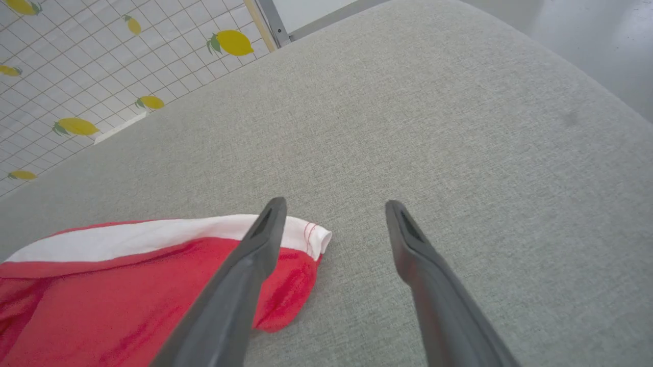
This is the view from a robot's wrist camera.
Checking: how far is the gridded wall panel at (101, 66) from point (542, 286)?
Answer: 1004 millimeters
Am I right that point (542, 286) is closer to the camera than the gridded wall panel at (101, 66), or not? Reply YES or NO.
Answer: YES
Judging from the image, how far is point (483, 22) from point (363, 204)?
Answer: 253 millimeters
